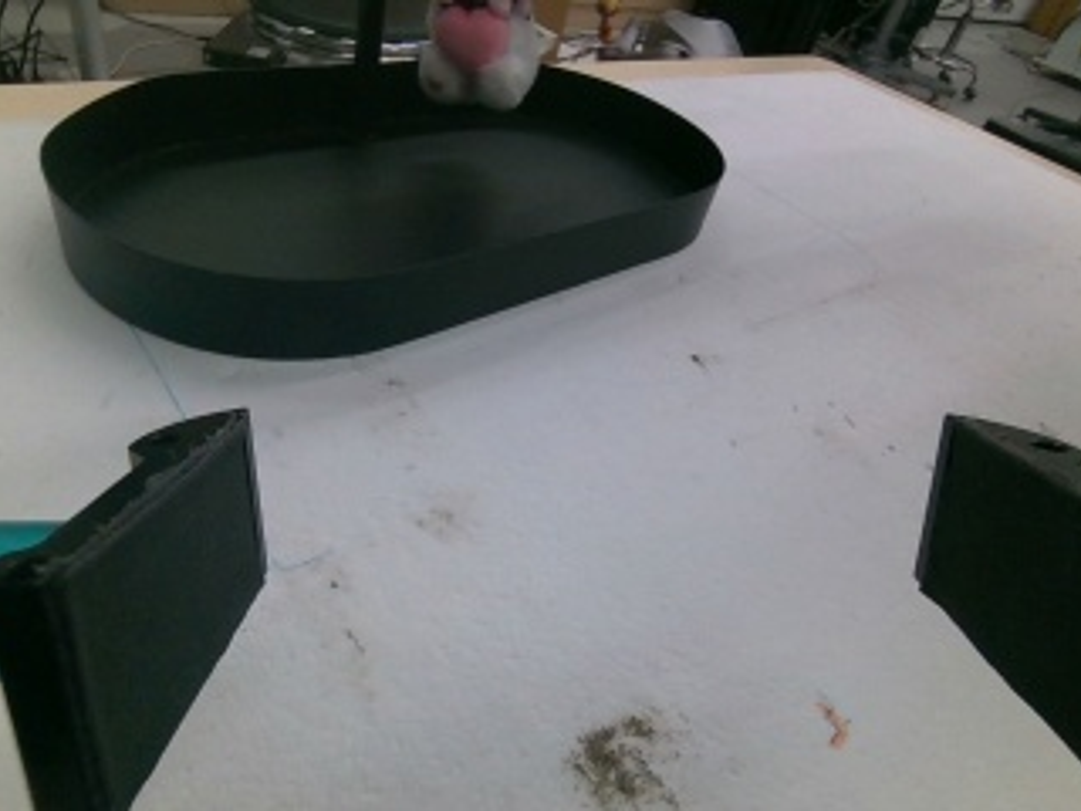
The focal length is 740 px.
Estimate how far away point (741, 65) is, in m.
0.72
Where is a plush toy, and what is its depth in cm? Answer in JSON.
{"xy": [478, 59], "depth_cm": 32.6}
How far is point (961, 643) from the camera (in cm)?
20.4
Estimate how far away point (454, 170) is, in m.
0.36
